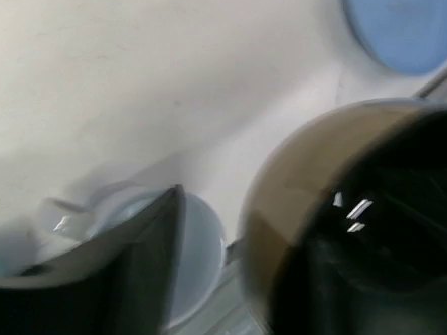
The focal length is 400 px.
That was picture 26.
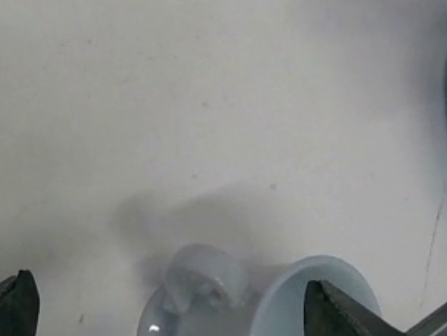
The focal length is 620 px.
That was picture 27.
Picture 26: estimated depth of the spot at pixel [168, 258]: 5.1 inches.
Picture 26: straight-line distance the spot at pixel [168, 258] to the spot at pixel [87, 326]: 2.4 inches.
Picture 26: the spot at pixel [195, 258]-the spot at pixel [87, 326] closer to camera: The spot at pixel [87, 326].
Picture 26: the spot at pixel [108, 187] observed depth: 12.2 inches.
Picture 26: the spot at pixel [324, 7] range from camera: 15.1 inches.
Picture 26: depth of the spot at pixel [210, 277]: 10.0 inches.
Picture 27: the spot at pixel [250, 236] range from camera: 14.4 inches.
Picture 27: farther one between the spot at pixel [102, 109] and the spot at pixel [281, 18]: The spot at pixel [281, 18].
